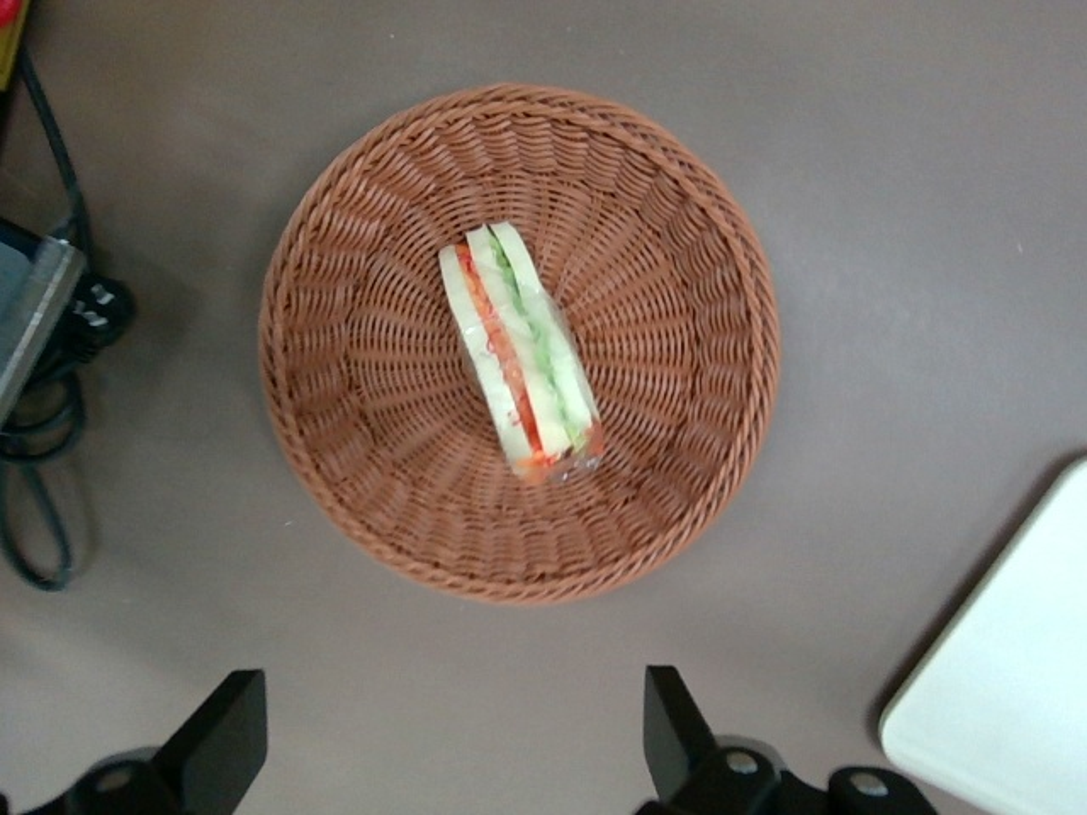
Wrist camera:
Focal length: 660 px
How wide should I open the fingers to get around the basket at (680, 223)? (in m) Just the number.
0.290
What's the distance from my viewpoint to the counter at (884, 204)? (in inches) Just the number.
15.7
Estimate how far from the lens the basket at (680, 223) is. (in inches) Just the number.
14.6
